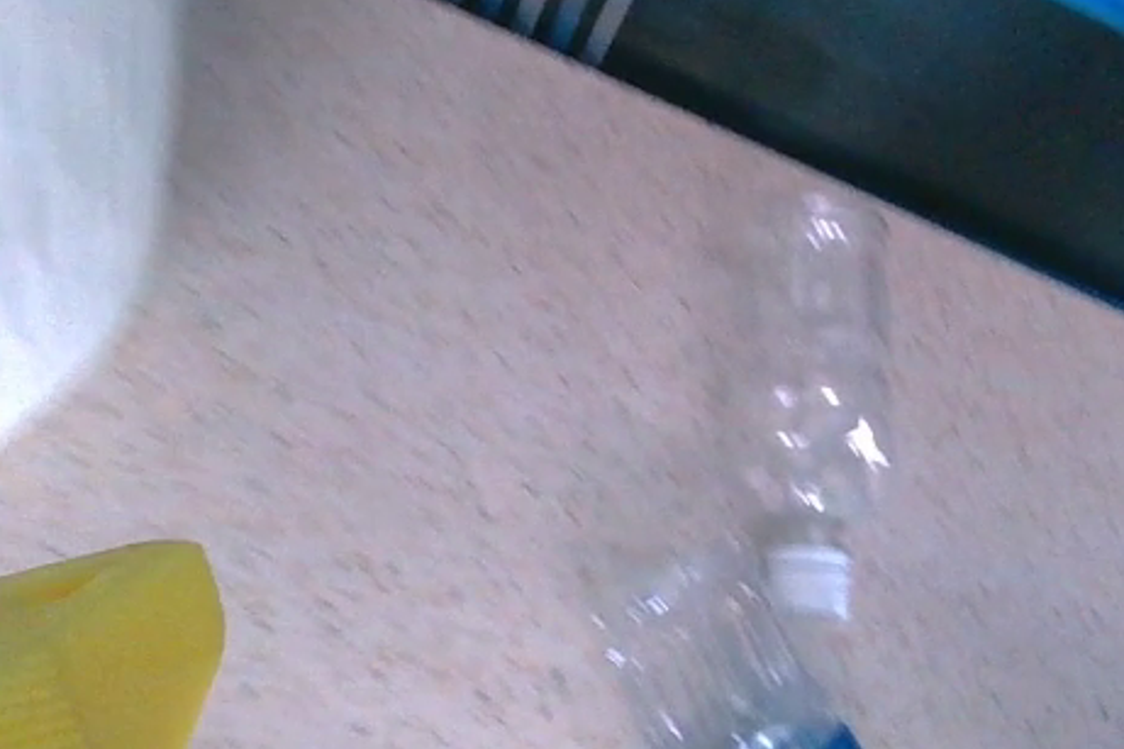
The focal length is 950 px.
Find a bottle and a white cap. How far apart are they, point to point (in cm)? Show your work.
Bottle: at (820, 372), depth ≈ 36.2 cm
White cap: at (808, 574), depth ≈ 34.3 cm
Offset in the image plane ≈ 7.1 cm
Depth offset = 36.2 − 34.3 = 1.9 cm
Straight-line distance = √(offset in the image plane² + depth offset²) = √(7.1² + 1.9²) = 7.3 cm
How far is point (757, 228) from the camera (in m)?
0.459
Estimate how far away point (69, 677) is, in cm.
7.3
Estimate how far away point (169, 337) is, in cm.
33.1
